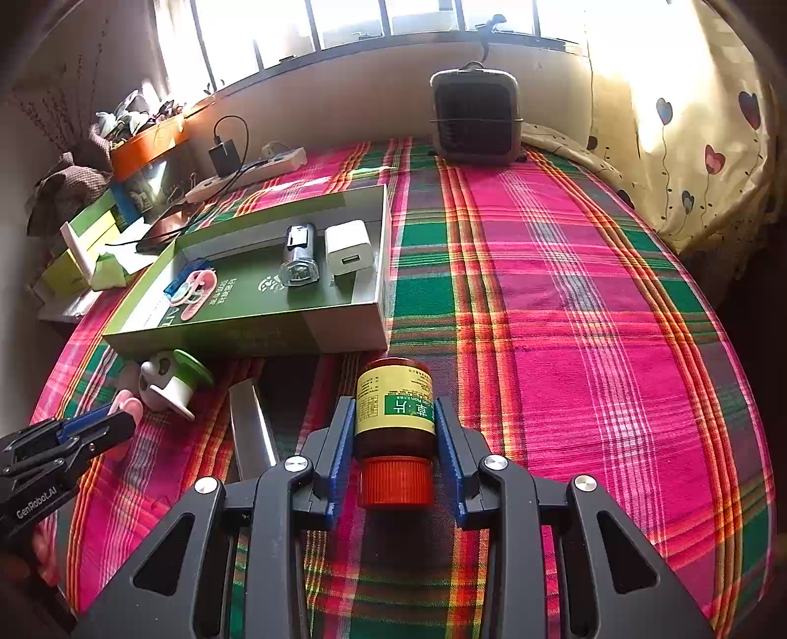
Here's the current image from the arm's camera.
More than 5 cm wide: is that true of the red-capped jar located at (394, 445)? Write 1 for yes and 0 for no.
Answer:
0
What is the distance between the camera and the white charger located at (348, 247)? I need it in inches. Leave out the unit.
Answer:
7.8
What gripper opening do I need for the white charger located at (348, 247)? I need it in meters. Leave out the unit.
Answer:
0.031
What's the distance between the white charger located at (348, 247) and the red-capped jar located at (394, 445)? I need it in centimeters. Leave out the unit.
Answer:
14.2
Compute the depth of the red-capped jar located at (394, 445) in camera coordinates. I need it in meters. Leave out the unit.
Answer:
0.095
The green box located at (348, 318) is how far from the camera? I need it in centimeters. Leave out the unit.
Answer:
14.5
